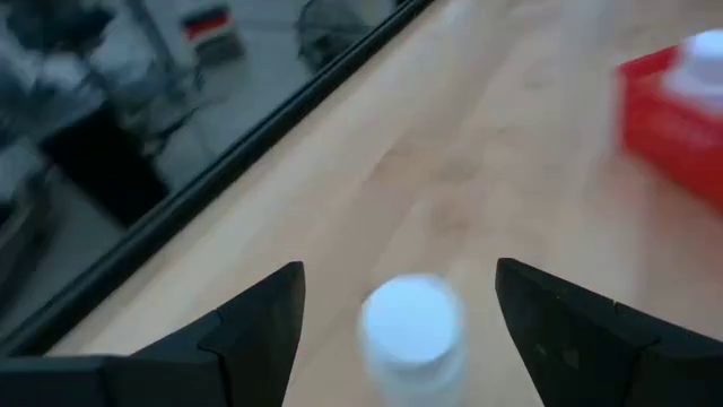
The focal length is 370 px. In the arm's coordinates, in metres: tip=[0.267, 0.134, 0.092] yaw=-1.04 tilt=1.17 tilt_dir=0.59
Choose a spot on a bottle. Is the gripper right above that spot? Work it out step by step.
Bottle: at (412, 343)
Going straight down, the gripper lands at: (407, 328)
Offset right in the picture ≈ 0.001 m
Offset up in the picture ≈ -0.005 m
Picture right, in the arm's axes = (cos(yaw), sin(yaw)) = (cos(-1.04), sin(-1.04)) = (0.506, -0.862)
Picture up, in the arm's axes = (-sin(yaw), cos(yaw)) = (0.862, 0.506)
Move = offset right · picture right + offset up · picture up = 0.001 · (0.506, -0.862) + (-0.005) · (0.862, 0.506) = (-0.004, -0.003) m
Target = tip + move = (0.267, 0.134) + (-0.004, -0.003) = (0.263, 0.131) m
Length of the move = √((-0.004)² + (-0.003)²) = 0.005 m
Lined up (within 0.02 m)? 0.005 < 0.02, so yes
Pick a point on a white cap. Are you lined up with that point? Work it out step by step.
White cap: at (412, 320)
Going straight down, the gripper lands at: (407, 328)
Offset right in the picture ≈ 0.002 m
Offset up in the picture ≈ 0.003 m
Picture right, in the arm's axes = (cos(yaw), sin(yaw)) = (cos(-1.04), sin(-1.04)) = (0.506, -0.862)
Picture up, in the arm's axes = (-sin(yaw), cos(yaw)) = (0.862, 0.506)
Move = offset right · picture right + offset up · picture up = 0.002 · (0.506, -0.862) + 0.003 · (0.862, 0.506) = (0.004, 0.000) m
Target = tip + move = (0.267, 0.134) + (0.004, 0.000) = (0.271, 0.134) m
Length of the move = √(0.004² + 0.000²) = 0.004 m
Lined up (within 0.02 m)? 0.004 < 0.02, so yes
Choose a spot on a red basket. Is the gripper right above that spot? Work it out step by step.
Red basket: at (671, 133)
Going straight down, the gripper lands at: (407, 328)
Offset right in the picture ≈ 0.171 m
Offset up in the picture ≈ 0.125 m
Picture right, in the arm's axes = (cos(yaw), sin(yaw)) = (cos(-1.04), sin(-1.04)) = (0.506, -0.862)
Picture up, in the arm's axes = (-sin(yaw), cos(yaw)) = (0.862, 0.506)
Move = offset right · picture right + offset up · picture up = 0.171 · (0.506, -0.862) + 0.125 · (0.862, 0.506) = (0.194, -0.084) m
Target = tip + move = (0.267, 0.134) + (0.194, -0.084) = (0.461, 0.050) m
Length of the move = √(0.194² + (-0.084)²) = 0.211 m
Lined up (within 0.02 m)? 0.211 ≥ 0.02, so no
